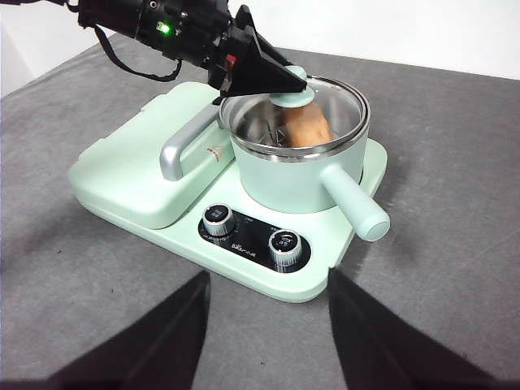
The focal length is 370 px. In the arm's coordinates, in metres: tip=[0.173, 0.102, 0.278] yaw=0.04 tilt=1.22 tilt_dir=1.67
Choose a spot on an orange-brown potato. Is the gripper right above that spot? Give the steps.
Orange-brown potato: pixel (305, 125)
Spot straight below the gripper: below the picture
Gap right in the picture ≈ 0.024 m
Gap up in the picture ≈ 0.272 m
Picture right, in the arm's axes = (cos(yaw), sin(yaw)) = (cos(0.04), sin(0.04)) = (0.999, 0.040)
Picture up, in the arm's axes = (-sin(yaw), cos(yaw)) = (-0.040, 0.999)
Move = gap right × picture right + gap up × picture up = 0.024 × (0.999, 0.040) + 0.272 × (-0.040, 0.999) = (0.013, 0.273) m
New position = tip + move = (0.173, 0.102) + (0.013, 0.273) = (0.186, 0.375) m
Distance to move = √(0.013² + 0.273²) = 0.273 m
Lined up (within 0.02 m)? 0.273 ≥ 0.02, so no
